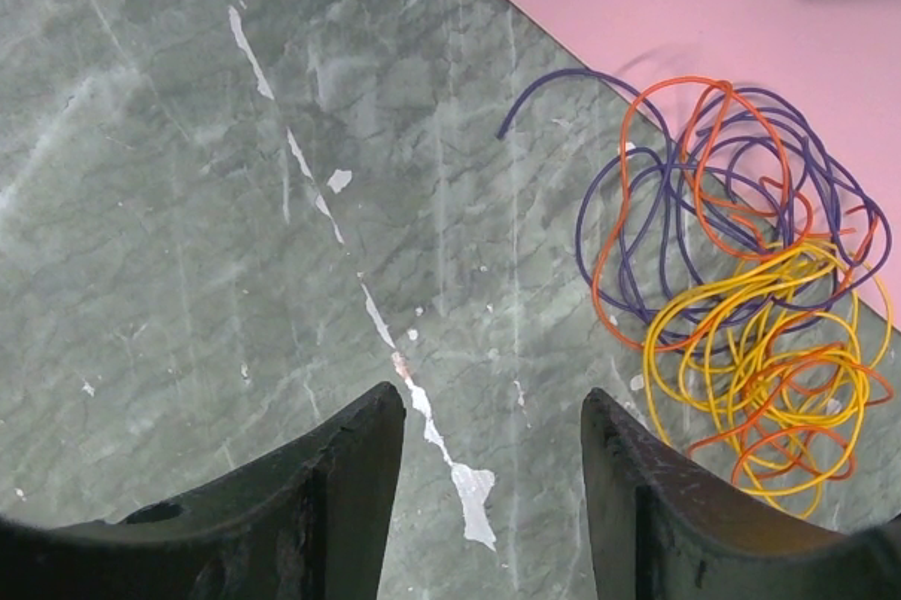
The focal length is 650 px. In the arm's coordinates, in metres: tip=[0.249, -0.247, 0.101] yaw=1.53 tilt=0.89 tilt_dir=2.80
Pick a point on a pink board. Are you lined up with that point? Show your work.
Pink board: pixel (883, 40)
Going straight down, the gripper lands at: (413, 354)
Gap right in the picture ≈ 0.214 m
Gap up in the picture ≈ 0.139 m
Picture right, in the arm's axes = (cos(yaw), sin(yaw)) = (cos(1.53), sin(1.53)) = (0.041, 0.999)
Picture up, in the arm's axes = (-sin(yaw), cos(yaw)) = (-0.999, 0.041)
Move = gap right × picture right + gap up × picture up = 0.214 × (0.041, 0.999) + 0.139 × (-0.999, 0.041) = (-0.130, 0.219) m
Target = tip + move = (0.249, -0.247) + (-0.130, 0.219) = (0.119, -0.028) m
Length of the move = √((-0.130)² + 0.219²) = 0.255 m
Lined up (within 0.02 m)? 0.255 ≥ 0.02, so no
